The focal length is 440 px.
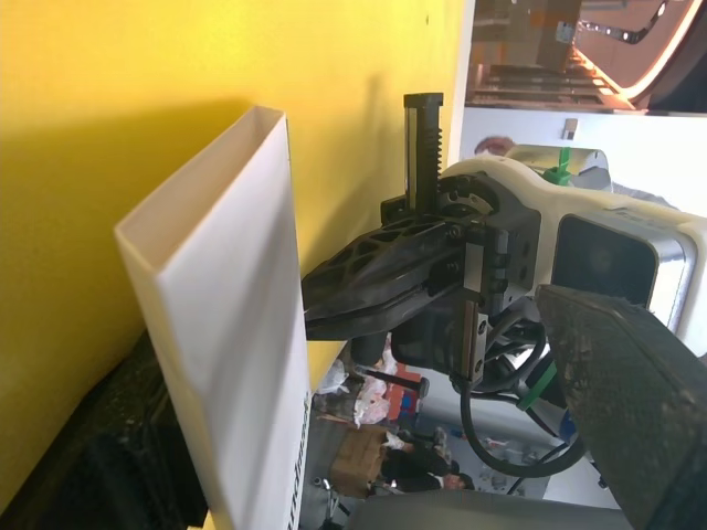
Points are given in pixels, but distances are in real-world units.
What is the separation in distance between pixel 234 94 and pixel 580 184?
178 mm

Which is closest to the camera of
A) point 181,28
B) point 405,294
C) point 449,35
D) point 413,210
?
point 181,28

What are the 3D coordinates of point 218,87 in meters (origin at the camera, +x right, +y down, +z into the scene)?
(-0.028, -0.034, 0.084)

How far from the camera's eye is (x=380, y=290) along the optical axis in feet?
0.437

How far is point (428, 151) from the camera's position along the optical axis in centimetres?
17.5

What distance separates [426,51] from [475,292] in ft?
0.523

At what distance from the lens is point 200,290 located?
57 millimetres

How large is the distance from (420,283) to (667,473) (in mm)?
91

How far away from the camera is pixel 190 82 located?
7.7 cm

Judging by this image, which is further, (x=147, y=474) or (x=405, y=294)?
(x=405, y=294)

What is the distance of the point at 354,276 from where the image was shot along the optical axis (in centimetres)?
12.9

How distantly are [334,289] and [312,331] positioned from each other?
0.014 m

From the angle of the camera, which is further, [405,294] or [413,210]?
[413,210]

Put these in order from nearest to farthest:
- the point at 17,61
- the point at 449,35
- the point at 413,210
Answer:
1. the point at 17,61
2. the point at 413,210
3. the point at 449,35

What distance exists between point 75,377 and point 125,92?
0.043m

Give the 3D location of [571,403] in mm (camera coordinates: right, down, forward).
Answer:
(44, 29, 90)

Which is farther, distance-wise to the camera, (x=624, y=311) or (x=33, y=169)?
(x=624, y=311)

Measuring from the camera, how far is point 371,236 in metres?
0.147

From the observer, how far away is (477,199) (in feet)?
0.590

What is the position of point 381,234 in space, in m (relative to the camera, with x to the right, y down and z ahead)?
(0.007, -0.010, 0.149)

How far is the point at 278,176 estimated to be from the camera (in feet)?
0.271

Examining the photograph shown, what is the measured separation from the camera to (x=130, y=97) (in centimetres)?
6.6

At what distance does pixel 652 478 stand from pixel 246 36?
108mm
